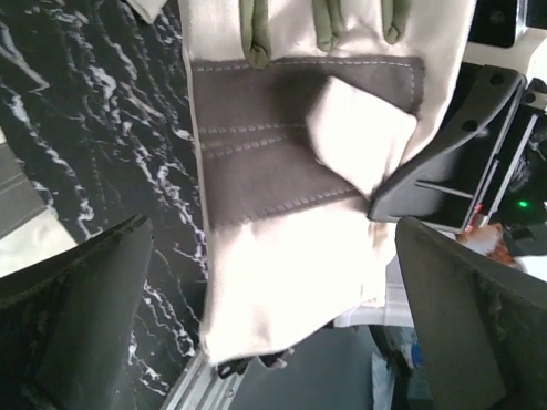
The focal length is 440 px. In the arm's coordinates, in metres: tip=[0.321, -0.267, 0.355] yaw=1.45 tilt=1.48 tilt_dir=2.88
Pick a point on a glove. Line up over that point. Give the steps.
Glove: pixel (321, 83)
Going straight down, the gripper lands: left of the picture
Error right in the picture ≈ 0.027 m
Error up in the picture ≈ 0.080 m
Picture right, in the arm's axes = (cos(yaw), sin(yaw)) = (cos(1.45), sin(1.45)) = (0.121, 0.993)
Picture up, in the arm's axes = (-sin(yaw), cos(yaw)) = (-0.993, 0.121)
Move = error right * picture right + error up * picture up = 0.027 * (0.121, 0.993) + 0.080 * (-0.993, 0.121) = (-0.076, 0.036) m
Target = tip + move = (0.321, -0.267) + (-0.076, 0.036) = (0.245, -0.231) m
Length of the move = sqrt((-0.076)^2 + 0.036^2) = 0.084 m
Already lined up (within 0.02 m)? 0.084 >= 0.02, so no
